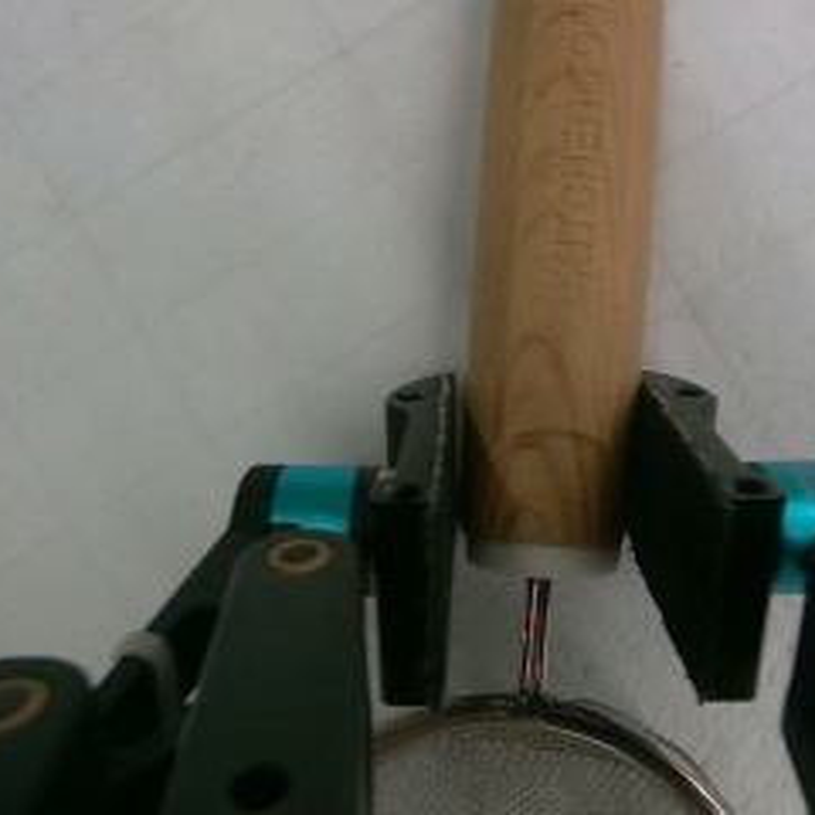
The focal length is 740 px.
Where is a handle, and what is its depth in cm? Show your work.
Position in the image: (568, 178)
Edge pixels: (478, 280), (644, 291)
Size in the image = sqrt((644 - 478)**2 + (291 - 280)**2) = 166 px
Actual size ~ 2.0 cm
Distance from the camera = focal length * actual size / size in the image = 740 * 2.0 / 166 = 8.9 cm
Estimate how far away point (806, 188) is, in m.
0.111
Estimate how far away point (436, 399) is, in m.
0.088
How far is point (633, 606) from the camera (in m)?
0.111
